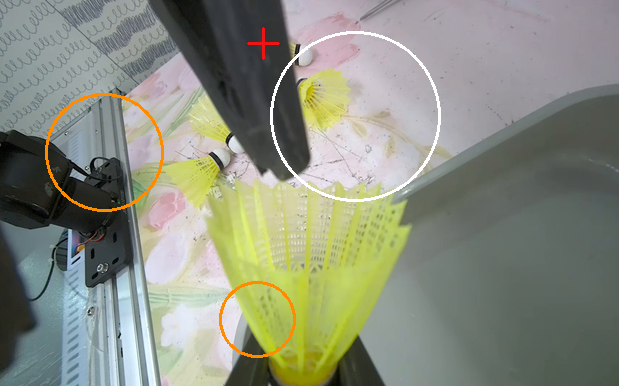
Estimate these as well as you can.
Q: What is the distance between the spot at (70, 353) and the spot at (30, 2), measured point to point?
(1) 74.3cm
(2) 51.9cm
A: 2
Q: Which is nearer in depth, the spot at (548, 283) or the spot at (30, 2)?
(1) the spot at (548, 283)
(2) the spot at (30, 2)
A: 1
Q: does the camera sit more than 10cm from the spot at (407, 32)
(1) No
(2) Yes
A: 2
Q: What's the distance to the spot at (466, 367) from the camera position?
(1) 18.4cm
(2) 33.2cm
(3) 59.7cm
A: 1
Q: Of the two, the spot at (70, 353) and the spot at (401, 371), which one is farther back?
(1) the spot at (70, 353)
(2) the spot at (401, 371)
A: 1
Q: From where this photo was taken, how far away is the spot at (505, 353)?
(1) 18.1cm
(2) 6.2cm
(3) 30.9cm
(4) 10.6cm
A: 1
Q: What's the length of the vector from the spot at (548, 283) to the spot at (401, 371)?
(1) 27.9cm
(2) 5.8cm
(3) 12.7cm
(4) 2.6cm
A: 3
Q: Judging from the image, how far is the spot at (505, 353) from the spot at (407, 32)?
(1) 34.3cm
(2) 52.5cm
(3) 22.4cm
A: 1
